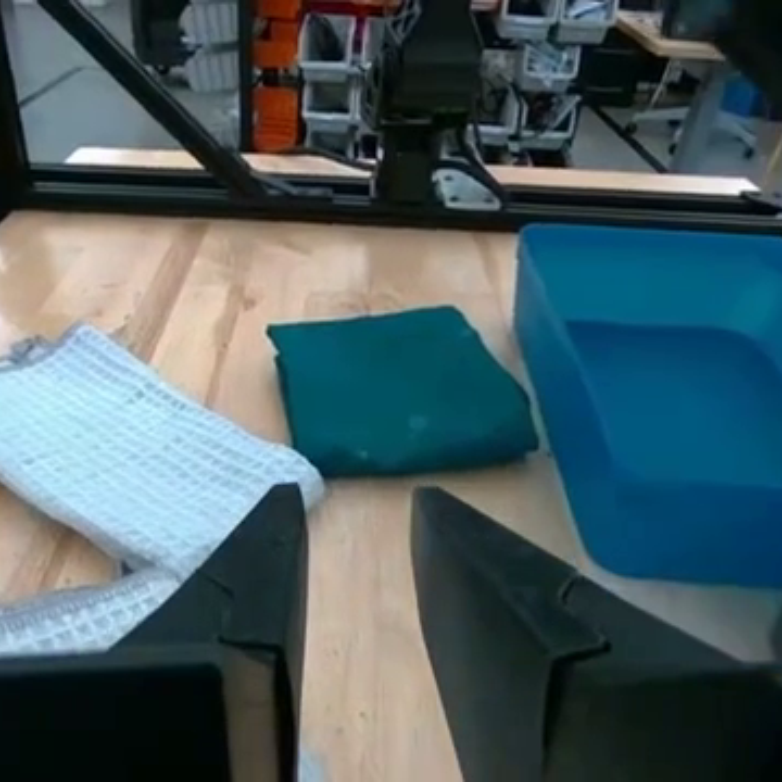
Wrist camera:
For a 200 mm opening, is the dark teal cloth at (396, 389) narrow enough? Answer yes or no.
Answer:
yes
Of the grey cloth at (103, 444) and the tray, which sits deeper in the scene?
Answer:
tray
